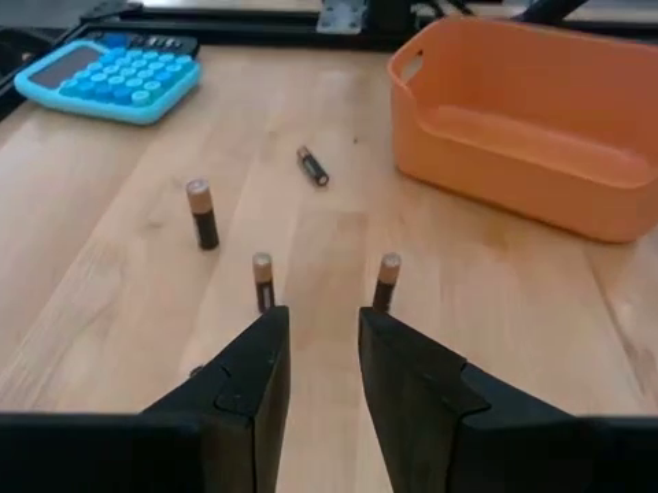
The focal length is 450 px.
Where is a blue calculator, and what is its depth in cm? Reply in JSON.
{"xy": [122, 82], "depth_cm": 41.1}
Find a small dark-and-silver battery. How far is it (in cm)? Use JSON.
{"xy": [307, 162], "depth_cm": 35.1}
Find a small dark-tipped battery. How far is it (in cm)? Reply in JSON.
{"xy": [198, 185], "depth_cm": 26.6}
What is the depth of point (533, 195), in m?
0.286
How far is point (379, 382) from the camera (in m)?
0.090
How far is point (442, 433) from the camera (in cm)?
6.3
